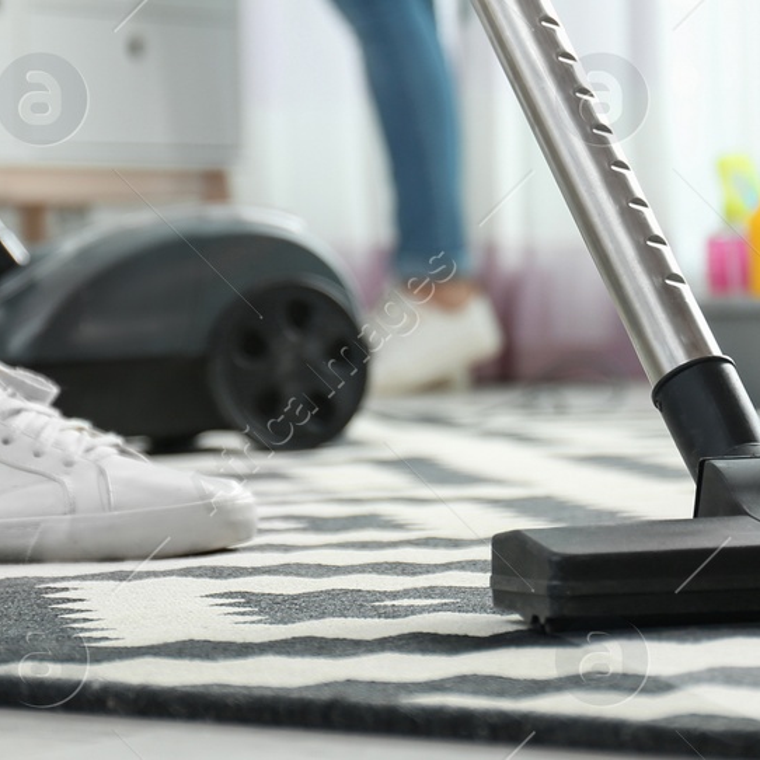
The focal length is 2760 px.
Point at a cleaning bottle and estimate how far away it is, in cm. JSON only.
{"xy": [734, 229], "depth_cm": 280.6}
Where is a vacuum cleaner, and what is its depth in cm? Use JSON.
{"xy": [161, 317], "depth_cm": 199.2}
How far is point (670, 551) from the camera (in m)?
1.129
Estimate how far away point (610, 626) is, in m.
1.142
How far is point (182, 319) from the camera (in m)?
1.994
